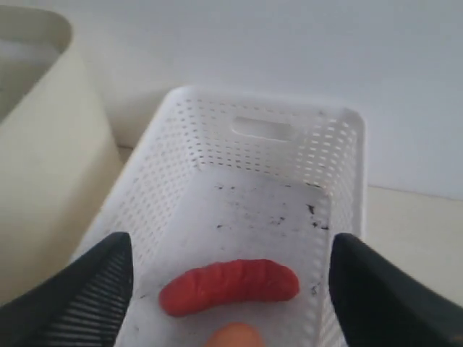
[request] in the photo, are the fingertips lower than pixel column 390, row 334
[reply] nope
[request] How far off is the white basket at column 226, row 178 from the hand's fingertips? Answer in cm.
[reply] 20.2 cm
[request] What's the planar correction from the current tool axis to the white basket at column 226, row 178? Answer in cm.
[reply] 0.3 cm left / 5.5 cm down
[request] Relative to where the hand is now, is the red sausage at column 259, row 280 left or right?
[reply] right
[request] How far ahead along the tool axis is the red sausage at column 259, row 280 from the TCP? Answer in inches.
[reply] 3.7 in
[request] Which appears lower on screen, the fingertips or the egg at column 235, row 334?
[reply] the egg at column 235, row 334
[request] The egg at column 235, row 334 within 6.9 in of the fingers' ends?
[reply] yep
